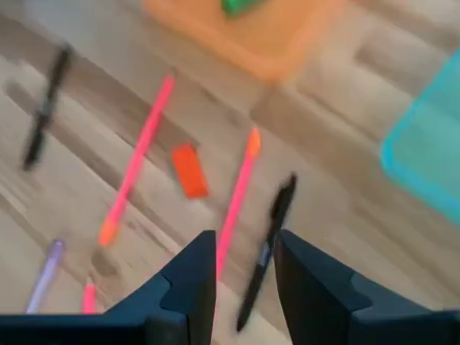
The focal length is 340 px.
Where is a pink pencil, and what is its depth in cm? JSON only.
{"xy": [111, 223], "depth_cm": 32.6}
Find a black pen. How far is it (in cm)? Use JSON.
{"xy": [285, 195], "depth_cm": 29.0}
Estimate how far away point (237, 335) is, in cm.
29.2
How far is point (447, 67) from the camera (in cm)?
27.1
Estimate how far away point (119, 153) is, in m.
0.335
